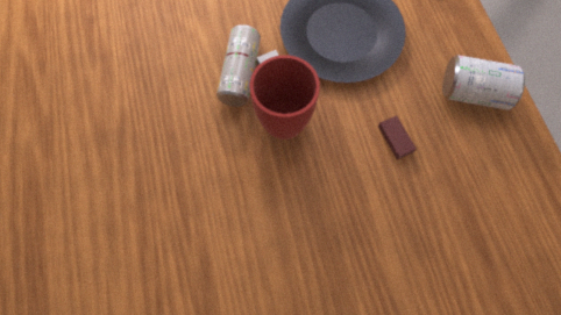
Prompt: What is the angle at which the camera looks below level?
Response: 71 degrees

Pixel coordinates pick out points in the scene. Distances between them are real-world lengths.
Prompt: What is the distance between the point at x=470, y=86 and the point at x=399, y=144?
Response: 14.5 centimeters

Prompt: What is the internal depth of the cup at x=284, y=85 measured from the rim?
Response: 11.9 centimeters

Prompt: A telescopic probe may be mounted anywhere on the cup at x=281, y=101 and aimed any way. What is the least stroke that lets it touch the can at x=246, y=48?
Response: 2.1 centimeters

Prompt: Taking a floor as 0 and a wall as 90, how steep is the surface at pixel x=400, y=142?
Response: 1 degree

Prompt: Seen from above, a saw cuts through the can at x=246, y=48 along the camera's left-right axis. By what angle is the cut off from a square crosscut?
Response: 8 degrees

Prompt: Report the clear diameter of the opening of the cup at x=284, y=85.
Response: 9.0 centimeters

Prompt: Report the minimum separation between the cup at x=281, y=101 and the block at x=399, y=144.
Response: 11.5 centimeters

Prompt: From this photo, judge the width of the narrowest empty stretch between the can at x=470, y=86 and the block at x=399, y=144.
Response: 8.9 centimeters

